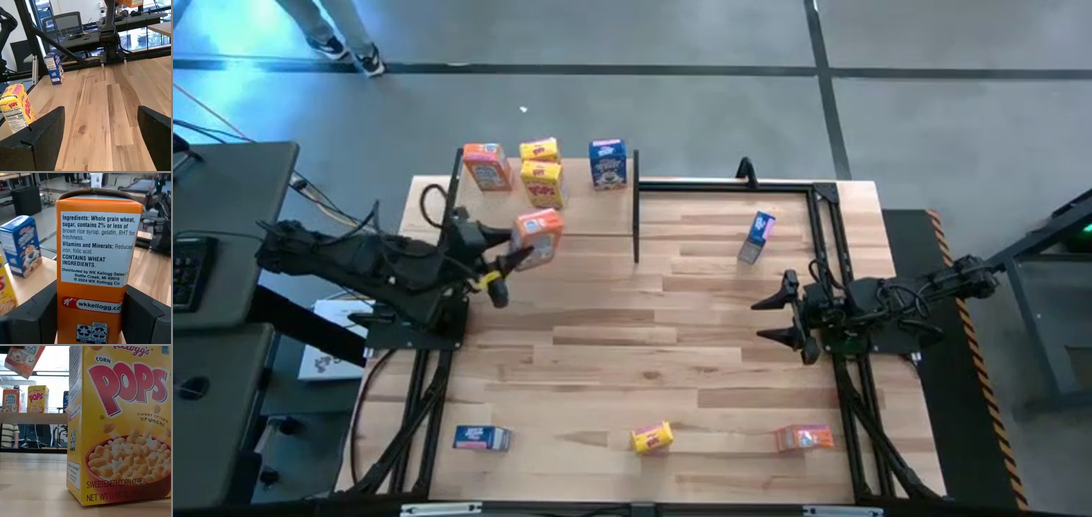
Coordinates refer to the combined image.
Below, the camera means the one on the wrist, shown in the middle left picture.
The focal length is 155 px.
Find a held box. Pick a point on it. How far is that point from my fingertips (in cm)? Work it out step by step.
Where the fingertips would meet: pixel (89, 286), depth ≈ 11.0 cm
Held box: pixel (96, 254), depth ≈ 7.5 cm
Forward = object depth - fingertip depth = 7.5 - 11.0 = -3.5 cm
Right of the fingertips ≈ 0.0 cm
Down from the fingertips ≈ -2.2 cm
Straight-line distance = sqrt(forward^2 + right^2 + down^2) = sqrt((-3.5)^2 + 0.0^2 + (-2.2)^2) = 4.1 cm
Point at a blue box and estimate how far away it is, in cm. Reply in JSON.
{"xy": [19, 244], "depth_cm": 31.2}
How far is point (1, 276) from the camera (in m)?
0.232
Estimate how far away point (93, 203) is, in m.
0.068
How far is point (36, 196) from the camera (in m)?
3.661
